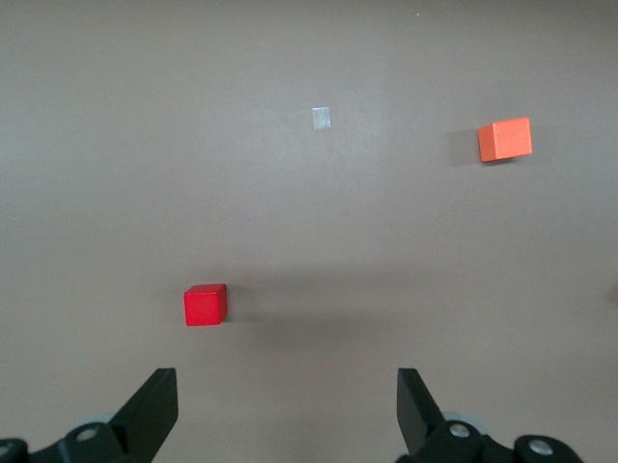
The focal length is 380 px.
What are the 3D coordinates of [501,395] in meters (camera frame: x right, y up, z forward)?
(0.299, -0.253, 0.584)

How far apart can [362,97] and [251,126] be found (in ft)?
0.540

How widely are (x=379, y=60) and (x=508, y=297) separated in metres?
0.401

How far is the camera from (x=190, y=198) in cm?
55.3

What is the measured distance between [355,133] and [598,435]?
1.999 feet

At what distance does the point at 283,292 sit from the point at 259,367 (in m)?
0.127

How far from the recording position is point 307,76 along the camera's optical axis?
532 millimetres

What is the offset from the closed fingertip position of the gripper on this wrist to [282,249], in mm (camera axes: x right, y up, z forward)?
(-34, 42, 397)

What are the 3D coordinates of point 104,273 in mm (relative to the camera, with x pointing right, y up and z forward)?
(-316, -57, 567)

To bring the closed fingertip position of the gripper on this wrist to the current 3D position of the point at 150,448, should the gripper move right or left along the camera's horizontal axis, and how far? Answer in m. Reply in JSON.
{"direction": "left", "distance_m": 0.043}

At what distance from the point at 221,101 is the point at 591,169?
548 millimetres

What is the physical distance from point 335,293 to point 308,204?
14.0 centimetres

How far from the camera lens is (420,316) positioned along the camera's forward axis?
57.1 centimetres

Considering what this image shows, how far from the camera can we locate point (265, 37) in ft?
1.725

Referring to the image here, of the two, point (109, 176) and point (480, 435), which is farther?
point (109, 176)

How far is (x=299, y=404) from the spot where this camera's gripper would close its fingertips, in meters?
0.471

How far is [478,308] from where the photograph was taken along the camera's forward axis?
0.569 meters

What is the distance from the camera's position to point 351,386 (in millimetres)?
584

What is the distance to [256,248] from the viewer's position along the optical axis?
1.841 ft

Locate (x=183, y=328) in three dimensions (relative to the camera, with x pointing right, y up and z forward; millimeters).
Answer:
(-198, -143, 576)

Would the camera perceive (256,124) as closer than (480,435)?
No

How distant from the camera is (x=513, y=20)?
1.710 feet

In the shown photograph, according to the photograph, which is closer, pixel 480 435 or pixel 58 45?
pixel 480 435

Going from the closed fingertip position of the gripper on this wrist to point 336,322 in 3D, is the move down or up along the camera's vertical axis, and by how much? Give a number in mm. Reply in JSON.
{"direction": "down", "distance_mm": 71}

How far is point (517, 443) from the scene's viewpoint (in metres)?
0.099
